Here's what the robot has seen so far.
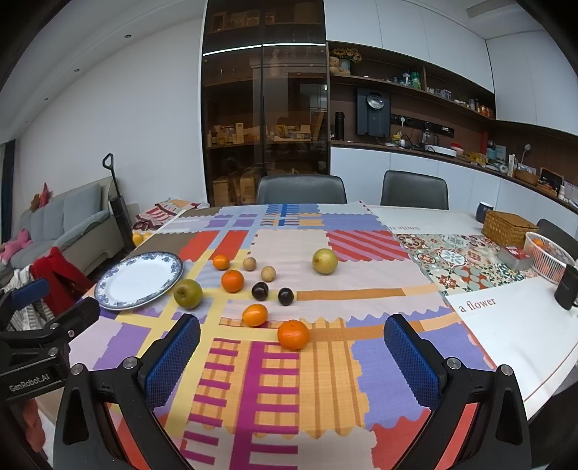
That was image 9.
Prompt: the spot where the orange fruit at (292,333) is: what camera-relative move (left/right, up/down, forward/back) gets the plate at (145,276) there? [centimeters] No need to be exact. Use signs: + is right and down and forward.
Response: [31, 4, -14]

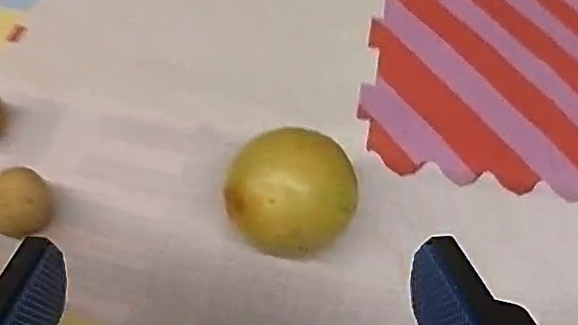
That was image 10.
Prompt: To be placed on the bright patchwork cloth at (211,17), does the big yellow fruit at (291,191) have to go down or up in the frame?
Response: up

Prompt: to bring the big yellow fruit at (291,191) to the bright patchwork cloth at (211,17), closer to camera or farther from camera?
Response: farther

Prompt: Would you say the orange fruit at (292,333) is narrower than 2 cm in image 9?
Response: no

